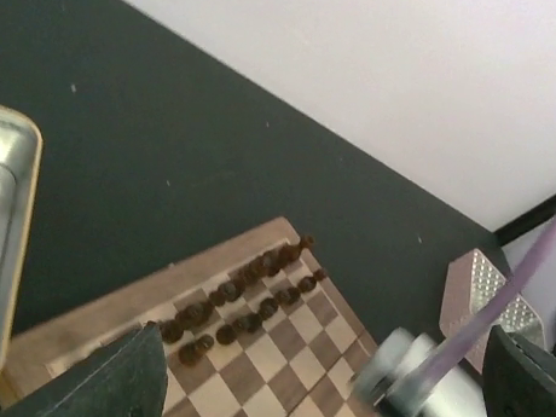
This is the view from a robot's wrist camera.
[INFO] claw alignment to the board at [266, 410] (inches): left: 2, down: 9
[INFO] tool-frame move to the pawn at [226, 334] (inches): left: 3, down: 7, forward: 8
